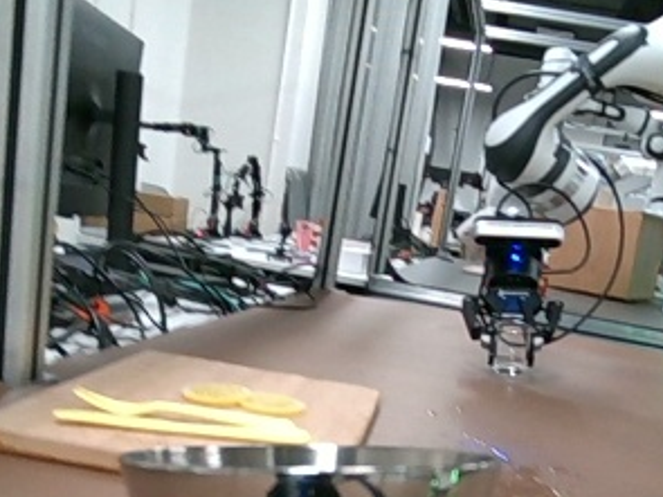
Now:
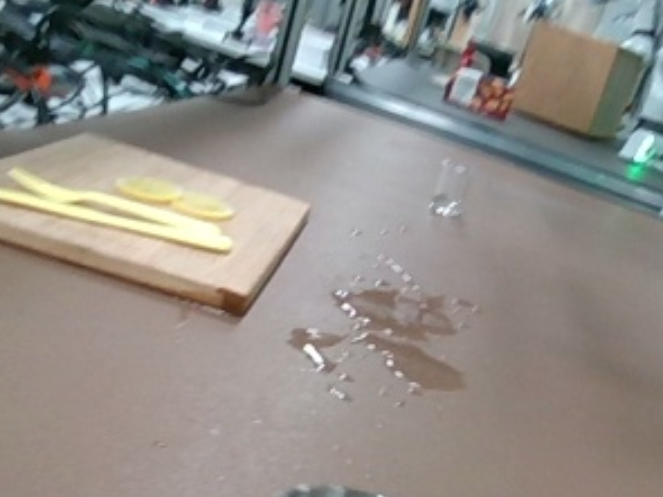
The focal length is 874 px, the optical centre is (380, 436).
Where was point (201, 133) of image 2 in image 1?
[259, 339]
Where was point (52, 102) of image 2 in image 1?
[113, 328]
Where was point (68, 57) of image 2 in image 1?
[125, 287]
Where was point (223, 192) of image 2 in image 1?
[291, 388]
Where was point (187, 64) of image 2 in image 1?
[236, 281]
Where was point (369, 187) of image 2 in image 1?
[433, 369]
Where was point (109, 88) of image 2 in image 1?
[165, 310]
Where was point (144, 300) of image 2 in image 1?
out of view
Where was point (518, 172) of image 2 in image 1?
[571, 339]
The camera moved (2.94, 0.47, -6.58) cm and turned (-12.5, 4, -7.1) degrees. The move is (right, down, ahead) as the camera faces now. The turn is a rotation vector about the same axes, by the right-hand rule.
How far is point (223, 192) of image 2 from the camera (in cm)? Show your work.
Match in image 1: (291, 388)
Lens distortion: small
Without the rotation = (291, 388) rotated by (12.5, -4, 7.1) degrees = (243, 175)
Shift in x = 243 − 223 = 20 px
Pixels from centre = 243 − 380 = -137 px
Depth = (focal length × move right − pixels from centre × move ahead) / shift = (874 × 2.94 − (-137) × (-6.58)) / 20 = (2569.56 − 901.46) / 20 = 1668.1 / 20 = 83.4 cm
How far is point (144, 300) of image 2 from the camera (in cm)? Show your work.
Match in image 1: out of view, so can't triangulate
Estimated depth ≈ 58.6 cm
